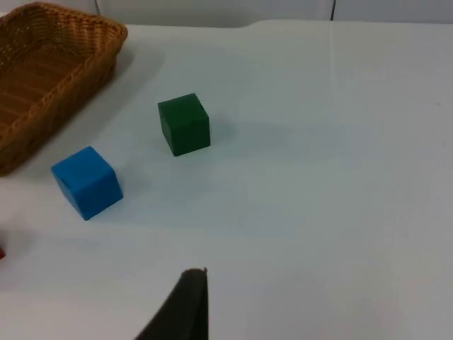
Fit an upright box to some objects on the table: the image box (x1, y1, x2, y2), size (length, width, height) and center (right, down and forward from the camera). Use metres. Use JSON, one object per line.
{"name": "blue cube", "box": [52, 147, 123, 220], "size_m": [0.052, 0.051, 0.049], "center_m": [-0.151, 0.018, 0.471]}
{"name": "green cube", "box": [158, 94, 210, 156], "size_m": [0.052, 0.048, 0.050], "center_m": [-0.052, -0.051, 0.527]}

